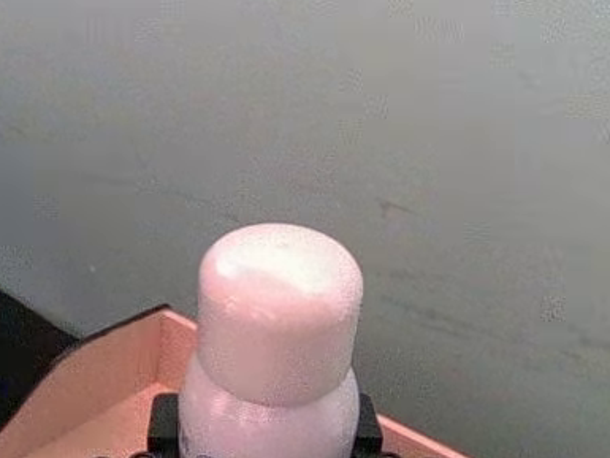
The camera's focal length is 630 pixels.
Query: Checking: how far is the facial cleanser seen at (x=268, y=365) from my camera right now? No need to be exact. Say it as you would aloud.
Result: one hundred seventeen millimetres
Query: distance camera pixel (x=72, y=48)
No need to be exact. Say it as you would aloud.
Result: five hundred sixteen millimetres
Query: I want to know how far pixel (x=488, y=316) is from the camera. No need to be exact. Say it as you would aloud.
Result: three hundred seventy-two millimetres
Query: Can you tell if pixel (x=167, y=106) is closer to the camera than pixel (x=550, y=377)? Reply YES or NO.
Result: NO
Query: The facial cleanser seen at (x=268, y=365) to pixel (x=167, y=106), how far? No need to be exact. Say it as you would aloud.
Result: three hundred eighty-seven millimetres
